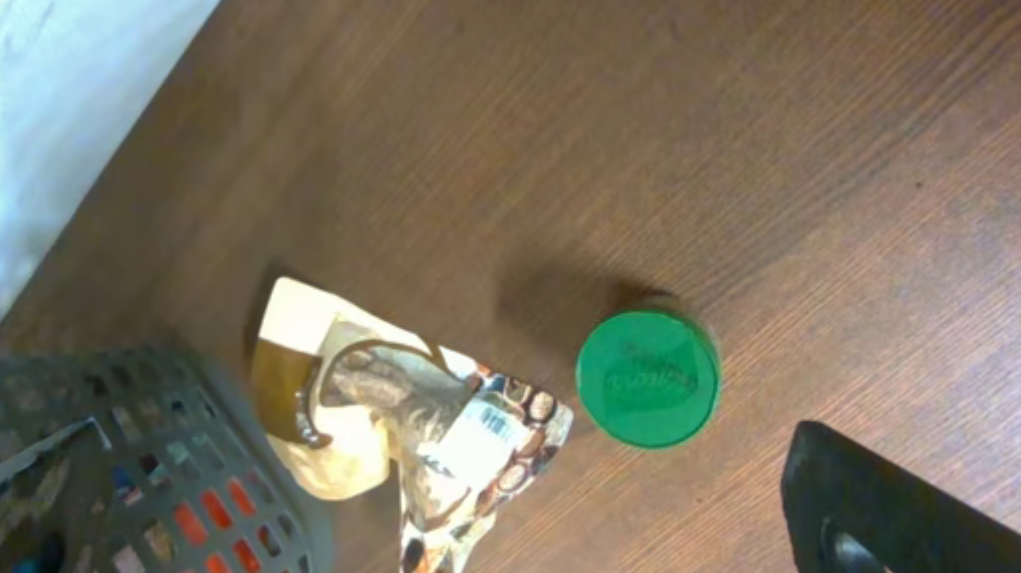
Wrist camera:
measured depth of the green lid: 306 mm
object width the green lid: 66 mm
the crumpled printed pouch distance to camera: 396 mm
